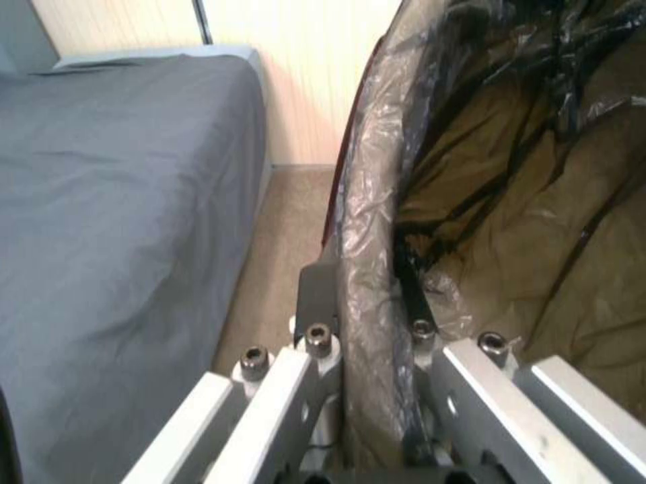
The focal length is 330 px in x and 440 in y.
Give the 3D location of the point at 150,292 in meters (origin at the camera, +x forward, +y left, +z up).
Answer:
(0.392, 0.204, -0.042)

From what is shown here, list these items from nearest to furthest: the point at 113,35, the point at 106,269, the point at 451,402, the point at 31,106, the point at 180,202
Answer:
the point at 451,402
the point at 106,269
the point at 180,202
the point at 31,106
the point at 113,35

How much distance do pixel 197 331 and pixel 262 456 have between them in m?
0.445

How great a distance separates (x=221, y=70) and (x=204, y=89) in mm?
73

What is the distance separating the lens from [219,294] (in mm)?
536

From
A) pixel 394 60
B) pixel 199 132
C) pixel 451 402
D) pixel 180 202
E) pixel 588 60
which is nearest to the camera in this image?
pixel 451 402

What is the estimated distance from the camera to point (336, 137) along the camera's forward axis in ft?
3.010

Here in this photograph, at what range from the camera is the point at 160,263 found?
16.23 inches

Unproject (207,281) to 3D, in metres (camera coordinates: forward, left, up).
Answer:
(0.507, 0.175, -0.041)

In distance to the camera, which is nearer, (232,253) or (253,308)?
(232,253)

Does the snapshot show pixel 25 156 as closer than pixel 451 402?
No

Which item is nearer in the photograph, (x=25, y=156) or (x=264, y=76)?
(x=25, y=156)

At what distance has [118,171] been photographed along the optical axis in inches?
19.21

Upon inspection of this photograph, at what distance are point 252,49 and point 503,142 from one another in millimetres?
721

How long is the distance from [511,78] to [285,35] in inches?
27.84

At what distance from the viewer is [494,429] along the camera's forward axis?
0.070 metres

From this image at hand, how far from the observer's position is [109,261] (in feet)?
1.258

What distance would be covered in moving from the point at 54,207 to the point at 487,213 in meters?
0.537

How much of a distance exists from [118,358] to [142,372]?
0.033 m

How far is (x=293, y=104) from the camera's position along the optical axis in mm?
877

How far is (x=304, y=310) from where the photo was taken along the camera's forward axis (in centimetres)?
11.4

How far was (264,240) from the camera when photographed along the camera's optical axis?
2.698 ft

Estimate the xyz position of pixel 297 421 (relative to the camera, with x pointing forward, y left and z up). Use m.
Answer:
(0.083, 0.006, -0.033)
